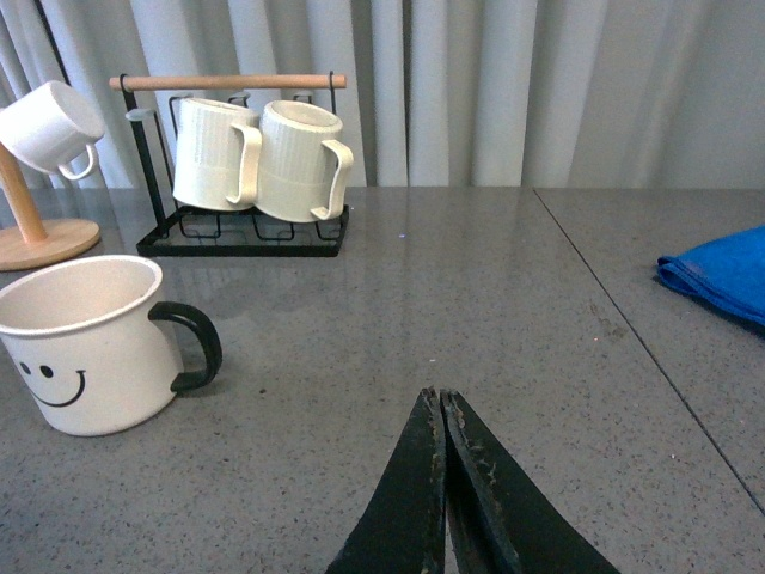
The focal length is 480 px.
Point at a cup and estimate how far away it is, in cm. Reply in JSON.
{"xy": [90, 344], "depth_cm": 26.2}
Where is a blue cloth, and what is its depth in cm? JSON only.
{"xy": [722, 276], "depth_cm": 42.0}
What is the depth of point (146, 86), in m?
0.496
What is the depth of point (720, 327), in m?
0.399
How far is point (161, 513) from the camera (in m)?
0.254
